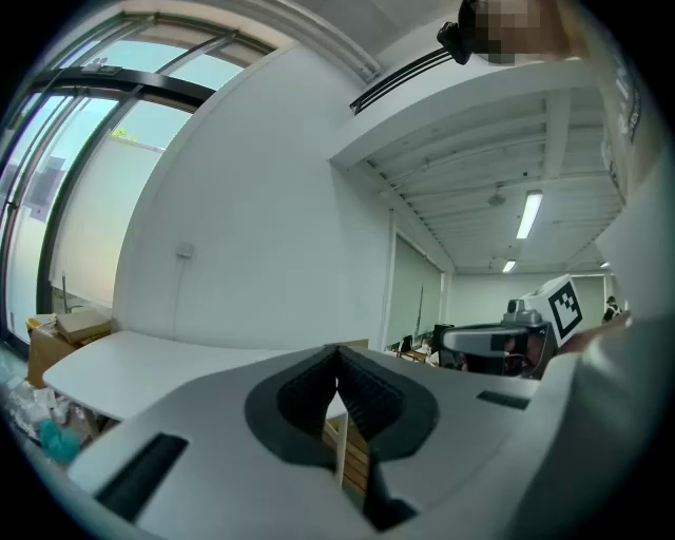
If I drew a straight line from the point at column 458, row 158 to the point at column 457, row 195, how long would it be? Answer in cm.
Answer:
64.3
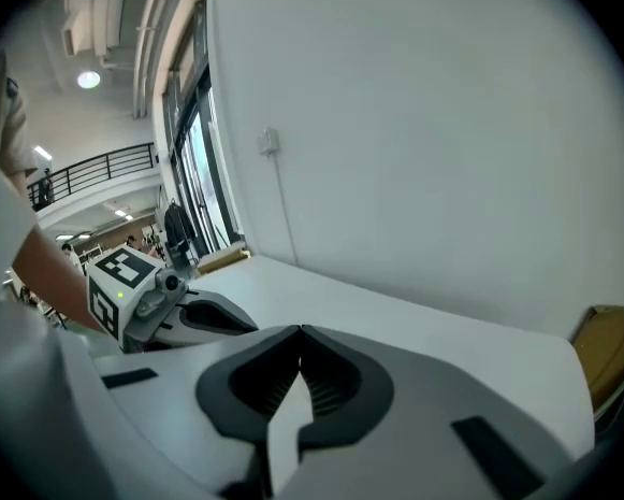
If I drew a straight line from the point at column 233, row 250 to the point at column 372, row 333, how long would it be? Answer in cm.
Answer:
79.6
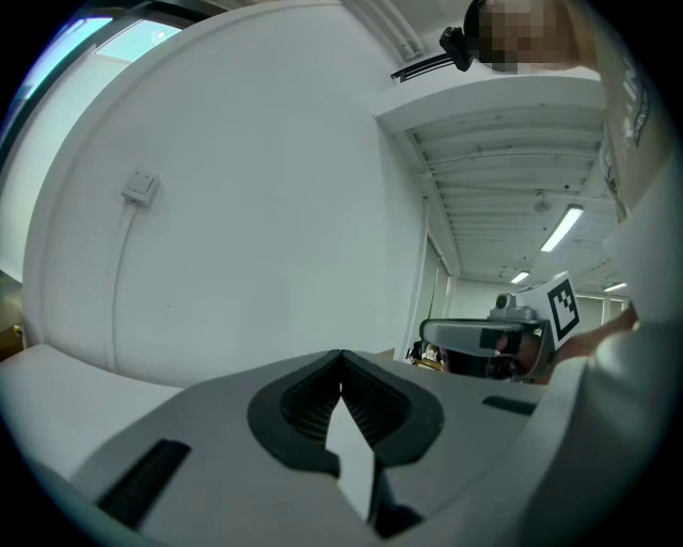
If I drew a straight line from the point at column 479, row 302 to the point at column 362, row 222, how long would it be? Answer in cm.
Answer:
464.0
